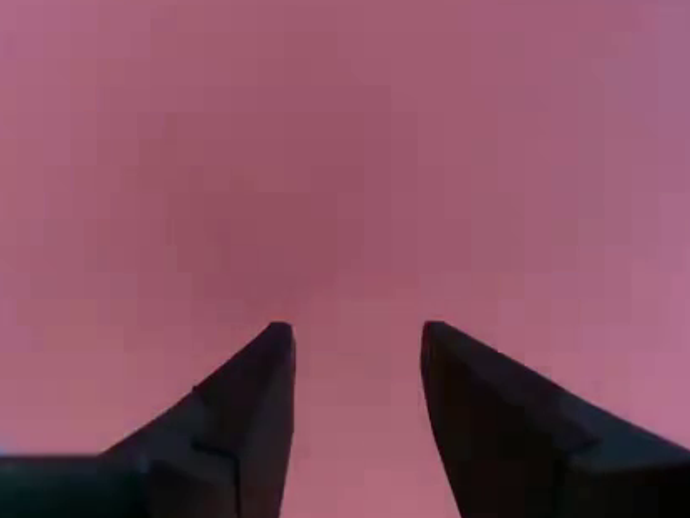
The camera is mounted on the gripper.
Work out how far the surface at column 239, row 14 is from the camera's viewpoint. It's about 10.7 centimetres away.
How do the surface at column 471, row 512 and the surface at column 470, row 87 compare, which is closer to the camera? Looks like the surface at column 471, row 512.
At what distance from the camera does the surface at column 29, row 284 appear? Depth: 11.5 centimetres.
